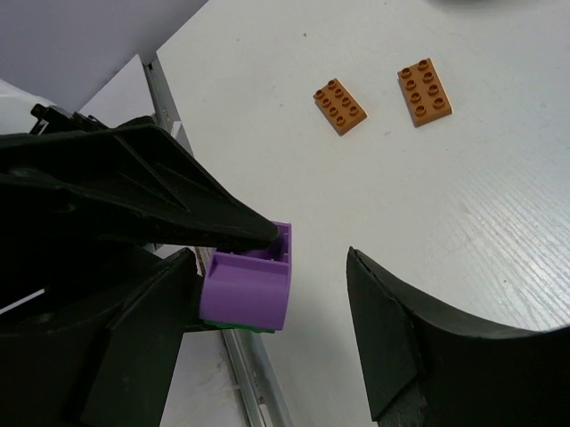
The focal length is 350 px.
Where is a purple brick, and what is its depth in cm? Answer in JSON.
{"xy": [246, 285], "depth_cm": 12.9}
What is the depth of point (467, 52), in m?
0.320
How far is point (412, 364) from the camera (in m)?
0.076
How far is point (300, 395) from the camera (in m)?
0.288
